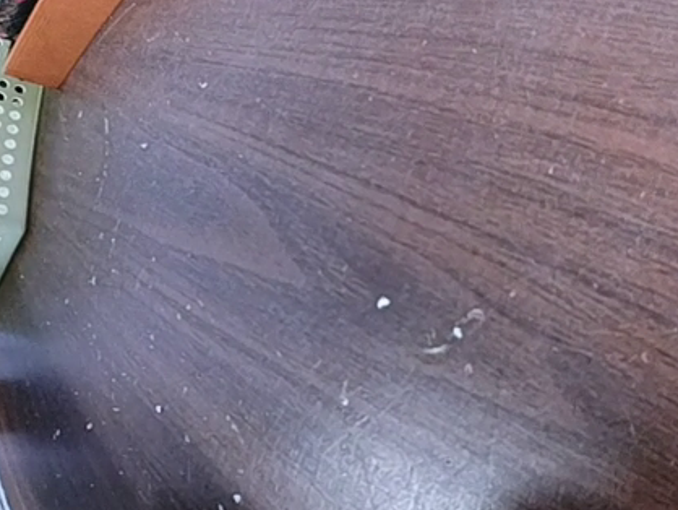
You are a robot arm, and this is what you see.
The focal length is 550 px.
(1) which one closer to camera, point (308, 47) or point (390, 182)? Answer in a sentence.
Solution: Point (390, 182) is nearer the lens.
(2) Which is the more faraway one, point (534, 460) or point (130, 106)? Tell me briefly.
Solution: point (130, 106)
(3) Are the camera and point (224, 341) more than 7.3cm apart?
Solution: yep
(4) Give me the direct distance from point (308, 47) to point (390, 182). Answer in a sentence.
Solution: I get 6.3cm.
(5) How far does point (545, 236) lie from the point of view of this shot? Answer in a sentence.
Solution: That's 10.4cm.
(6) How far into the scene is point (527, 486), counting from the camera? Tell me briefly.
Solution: 9.6cm from the camera.
